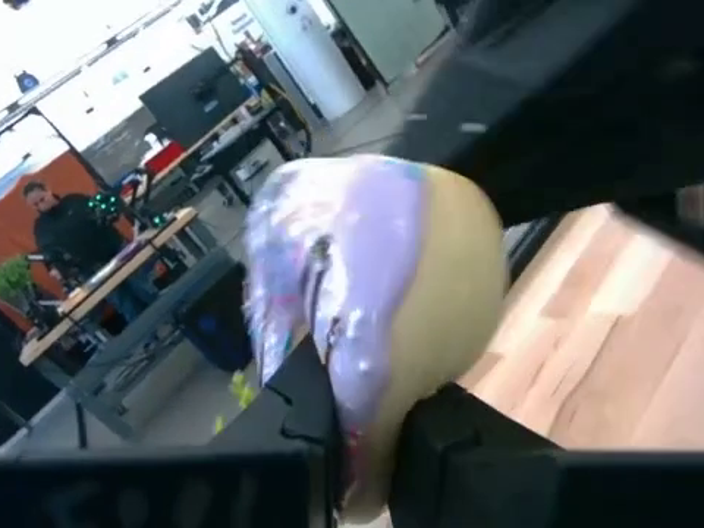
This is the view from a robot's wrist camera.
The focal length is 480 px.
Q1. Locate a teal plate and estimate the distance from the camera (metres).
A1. I can't find the teal plate in this picture.

